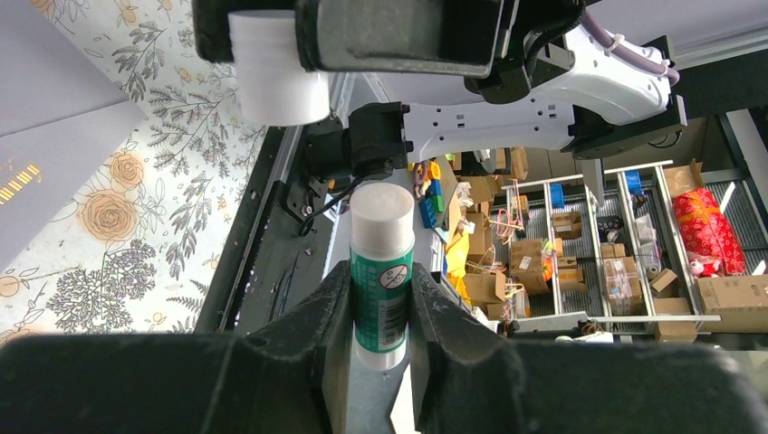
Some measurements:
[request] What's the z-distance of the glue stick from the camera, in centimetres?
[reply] Around 10.8cm.
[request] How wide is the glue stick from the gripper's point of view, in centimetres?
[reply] 1.8cm, roughly.
